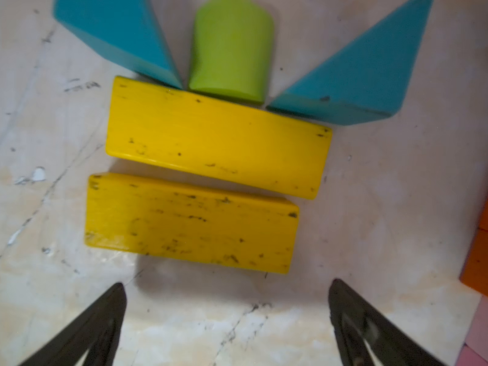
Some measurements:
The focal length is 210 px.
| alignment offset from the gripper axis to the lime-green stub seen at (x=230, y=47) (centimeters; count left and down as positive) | [-0.2, -9.5] |
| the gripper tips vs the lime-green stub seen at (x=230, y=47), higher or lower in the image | lower |
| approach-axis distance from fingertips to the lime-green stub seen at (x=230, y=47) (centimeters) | 2.9 |
